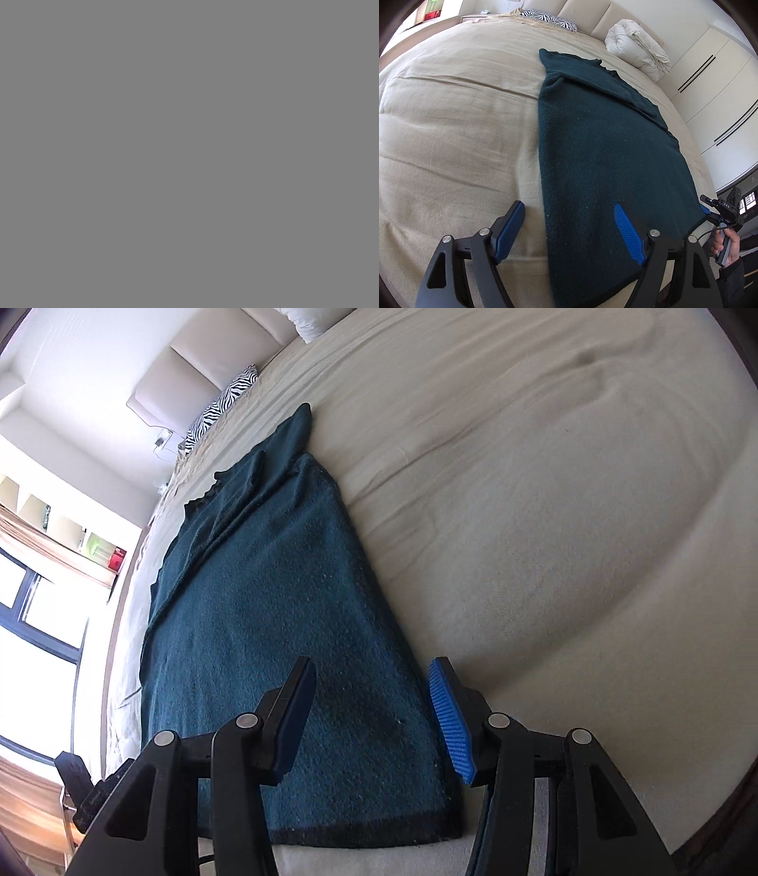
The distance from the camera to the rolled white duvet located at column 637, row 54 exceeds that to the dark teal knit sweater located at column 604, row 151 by 72.5 cm.
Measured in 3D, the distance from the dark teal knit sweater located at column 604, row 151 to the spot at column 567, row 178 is 7.5 cm.
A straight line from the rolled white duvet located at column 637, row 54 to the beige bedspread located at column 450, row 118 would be 142.7 cm long.
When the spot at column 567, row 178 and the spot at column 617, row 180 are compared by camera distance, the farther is the spot at column 617, row 180.
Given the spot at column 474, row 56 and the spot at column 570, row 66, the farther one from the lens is the spot at column 570, row 66.
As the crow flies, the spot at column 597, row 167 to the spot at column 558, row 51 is 45.2 cm.
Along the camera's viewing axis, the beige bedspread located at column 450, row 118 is 12.0 cm out.
